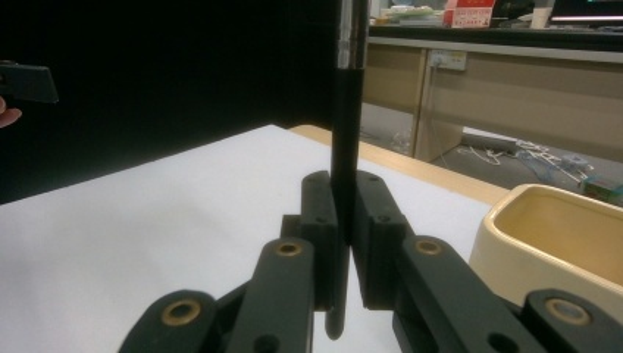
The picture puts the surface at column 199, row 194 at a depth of 43.1 centimeters.
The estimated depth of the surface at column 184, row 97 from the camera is 92.7 centimeters.
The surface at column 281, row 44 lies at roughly 121.0 centimeters from the camera.
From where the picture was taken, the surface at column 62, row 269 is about 31.4 centimeters away.
